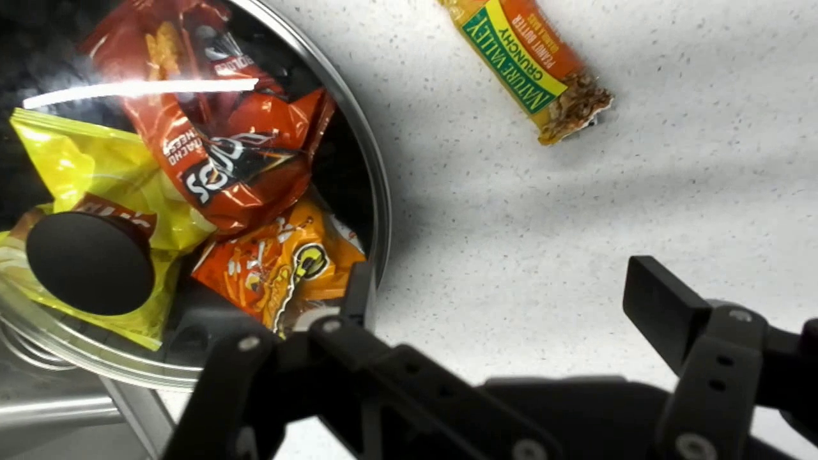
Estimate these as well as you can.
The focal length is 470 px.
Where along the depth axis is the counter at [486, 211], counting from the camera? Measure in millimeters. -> 331 millimeters.
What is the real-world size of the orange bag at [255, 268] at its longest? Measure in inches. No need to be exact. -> 3 inches.
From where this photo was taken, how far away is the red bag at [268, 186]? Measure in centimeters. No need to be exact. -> 26 centimeters.
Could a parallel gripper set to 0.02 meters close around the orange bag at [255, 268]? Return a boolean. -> False
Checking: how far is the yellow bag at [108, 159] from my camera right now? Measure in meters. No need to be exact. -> 0.26 meters.
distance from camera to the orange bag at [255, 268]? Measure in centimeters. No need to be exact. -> 29 centimeters.
